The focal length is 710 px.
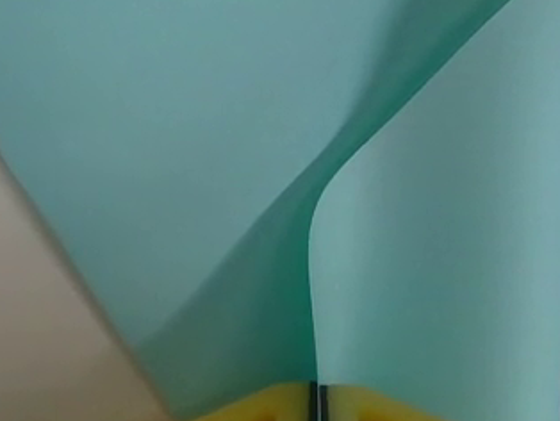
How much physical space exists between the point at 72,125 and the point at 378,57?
1.81 inches

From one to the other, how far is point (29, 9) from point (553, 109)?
8.1cm

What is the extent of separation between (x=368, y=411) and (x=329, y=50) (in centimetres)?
5.2

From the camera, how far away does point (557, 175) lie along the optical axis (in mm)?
112

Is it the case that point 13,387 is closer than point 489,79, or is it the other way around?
point 13,387

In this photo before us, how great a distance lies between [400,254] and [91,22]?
5.4 centimetres

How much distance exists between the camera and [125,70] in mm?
96

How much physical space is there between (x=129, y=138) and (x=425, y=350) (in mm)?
51

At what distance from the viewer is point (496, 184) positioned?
0.107 meters

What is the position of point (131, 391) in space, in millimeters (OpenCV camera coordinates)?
(-19, 23, 93)

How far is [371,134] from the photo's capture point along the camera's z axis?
0.104m

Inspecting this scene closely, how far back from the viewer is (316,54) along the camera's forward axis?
0.104 metres

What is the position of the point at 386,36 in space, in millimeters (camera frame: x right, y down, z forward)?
(16, -27, 107)

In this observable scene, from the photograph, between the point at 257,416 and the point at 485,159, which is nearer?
the point at 257,416

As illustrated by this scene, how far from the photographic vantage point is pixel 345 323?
0.100 metres

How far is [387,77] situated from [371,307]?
35 mm

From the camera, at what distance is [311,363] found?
99mm

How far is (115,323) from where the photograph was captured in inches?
3.65

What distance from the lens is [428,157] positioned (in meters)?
0.105

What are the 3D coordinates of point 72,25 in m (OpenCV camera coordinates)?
(-0.028, -0.025, 0.094)

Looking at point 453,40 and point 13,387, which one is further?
point 453,40
